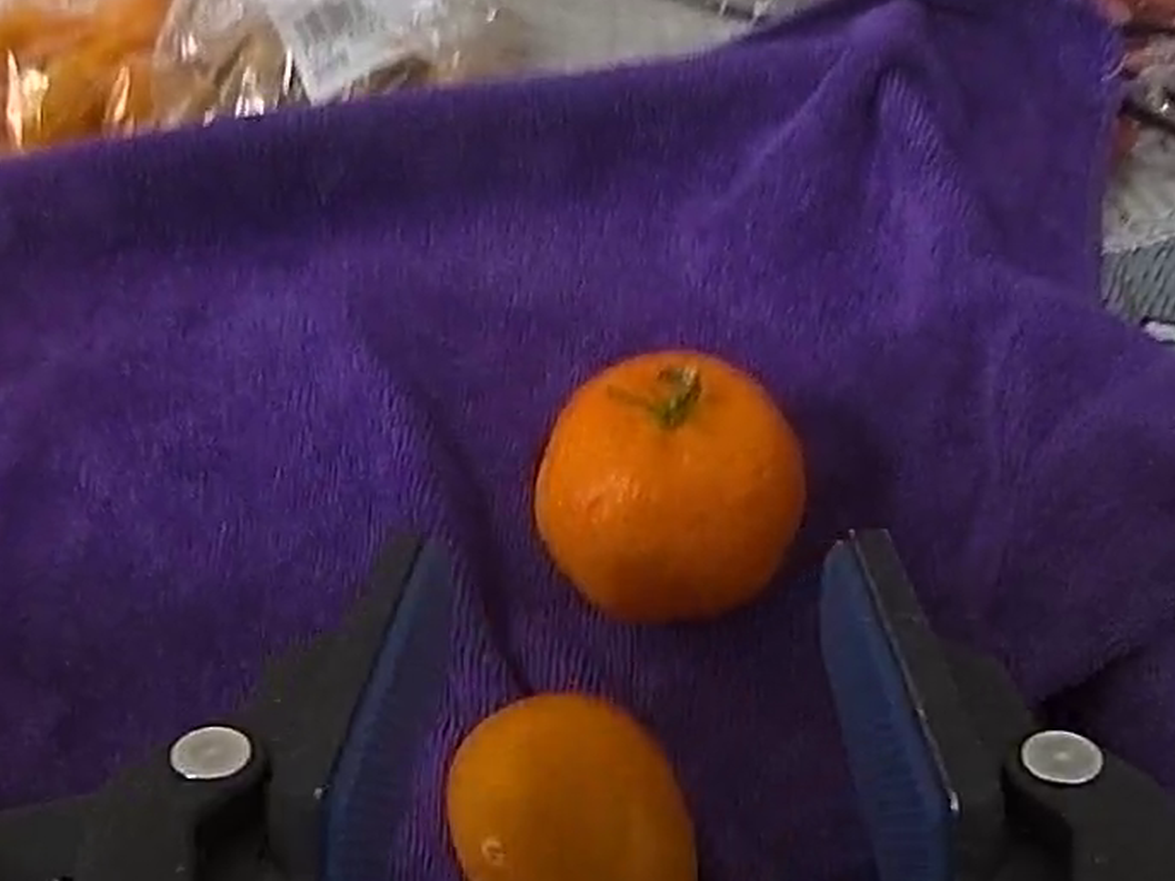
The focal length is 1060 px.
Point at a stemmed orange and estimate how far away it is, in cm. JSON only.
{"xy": [669, 510], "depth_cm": 15.0}
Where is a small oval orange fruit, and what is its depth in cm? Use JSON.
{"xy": [575, 839], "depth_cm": 11.7}
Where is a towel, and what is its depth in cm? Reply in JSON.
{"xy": [207, 356], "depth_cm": 22.5}
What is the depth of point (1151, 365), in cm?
14.7
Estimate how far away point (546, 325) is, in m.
0.219
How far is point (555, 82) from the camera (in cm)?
23.8
